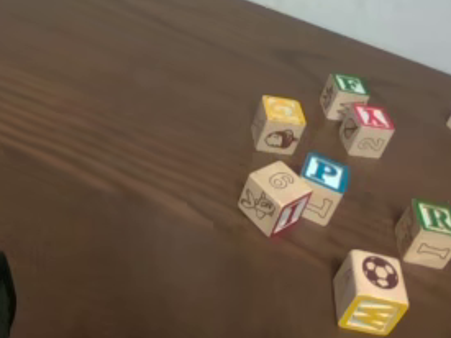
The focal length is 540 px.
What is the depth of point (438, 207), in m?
0.355
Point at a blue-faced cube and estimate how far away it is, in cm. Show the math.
Position in the image: (325, 174)
Edge pixels: (310, 219), (330, 159)
Apparent size = √((330 - 310)² + (219 - 159)²) = 63 px
Real size ≈ 4.2 cm
Distance = focal length · real size / apparent size = 540 · 4.2 / 63 = 36.0 cm
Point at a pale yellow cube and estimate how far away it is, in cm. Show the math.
Position in the image: (277, 125)
Edge pixels: (252, 121), (304, 130)
Apparent size = √((304 - 252)² + (130 - 121)²) = 53 px
Real size ≈ 3.9 cm
Distance = focal length · real size / apparent size = 540 · 3.9 / 53 = 39.7 cm
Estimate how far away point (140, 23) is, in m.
0.499
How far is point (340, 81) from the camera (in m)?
0.459
